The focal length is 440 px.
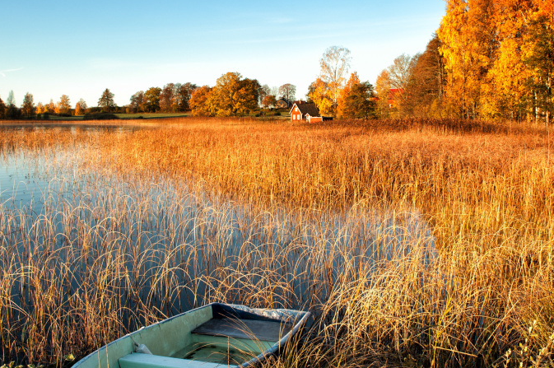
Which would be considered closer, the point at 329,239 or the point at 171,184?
the point at 329,239

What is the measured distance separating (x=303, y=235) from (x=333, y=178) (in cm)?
354

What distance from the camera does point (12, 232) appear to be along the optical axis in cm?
614

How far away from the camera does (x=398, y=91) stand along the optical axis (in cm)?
4332

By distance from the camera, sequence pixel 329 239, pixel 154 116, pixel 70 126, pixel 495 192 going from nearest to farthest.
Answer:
pixel 329 239 → pixel 495 192 → pixel 70 126 → pixel 154 116

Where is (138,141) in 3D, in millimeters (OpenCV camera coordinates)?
(-5669, -1764, 18047)

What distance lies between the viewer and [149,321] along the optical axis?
13.0 feet

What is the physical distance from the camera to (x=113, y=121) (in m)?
60.3

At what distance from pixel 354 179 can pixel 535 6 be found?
56.1ft

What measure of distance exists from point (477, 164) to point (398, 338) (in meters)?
6.88

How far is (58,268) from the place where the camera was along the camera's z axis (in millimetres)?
5183

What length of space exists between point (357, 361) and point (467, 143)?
10.0m

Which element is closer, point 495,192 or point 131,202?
point 495,192

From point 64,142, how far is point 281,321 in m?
19.7

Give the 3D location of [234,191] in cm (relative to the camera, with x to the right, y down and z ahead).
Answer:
(-87, 15, 895)

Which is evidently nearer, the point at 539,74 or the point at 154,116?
the point at 539,74

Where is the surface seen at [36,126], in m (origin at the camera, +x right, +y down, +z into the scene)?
(-24.25, -5.84, 44.43)

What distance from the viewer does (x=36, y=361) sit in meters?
3.29

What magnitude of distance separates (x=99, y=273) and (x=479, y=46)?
912 inches

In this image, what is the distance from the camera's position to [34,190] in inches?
388

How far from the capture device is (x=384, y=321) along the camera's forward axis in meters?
3.46

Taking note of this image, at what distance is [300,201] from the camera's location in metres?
7.91

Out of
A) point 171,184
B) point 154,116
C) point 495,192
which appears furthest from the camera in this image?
point 154,116
